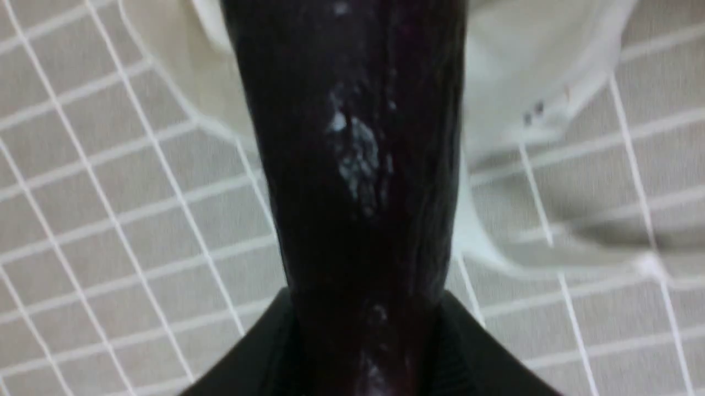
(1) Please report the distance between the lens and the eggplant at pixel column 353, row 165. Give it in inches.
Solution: Somewhere near 2.9 in.
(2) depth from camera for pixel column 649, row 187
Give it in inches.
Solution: Somewhere near 9.8 in.
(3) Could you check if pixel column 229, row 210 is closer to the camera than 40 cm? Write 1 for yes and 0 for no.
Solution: 1
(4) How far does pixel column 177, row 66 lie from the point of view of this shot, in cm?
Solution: 27.5 cm, roughly.
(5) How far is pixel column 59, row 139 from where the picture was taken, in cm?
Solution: It's 30.1 cm away.
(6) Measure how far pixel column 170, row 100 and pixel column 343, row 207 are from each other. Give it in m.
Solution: They're about 0.238 m apart.
